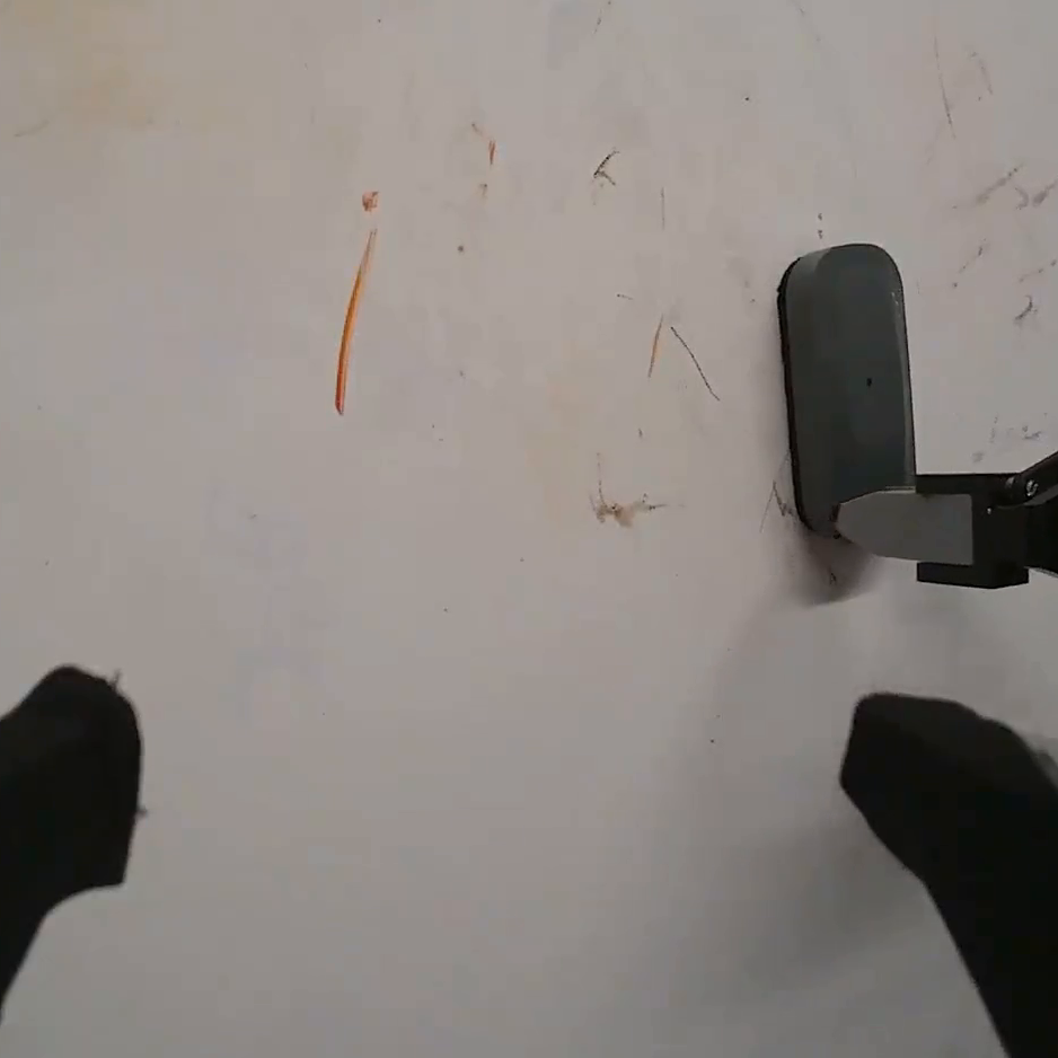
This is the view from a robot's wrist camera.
How far away does the dark grey oblong eraser at [842, 302] sit from the point where this was shot?

Somewhere near 44.7cm.

Need the dark grey oblong eraser at [842, 302]'s length.

Around 10.5cm, longest side.

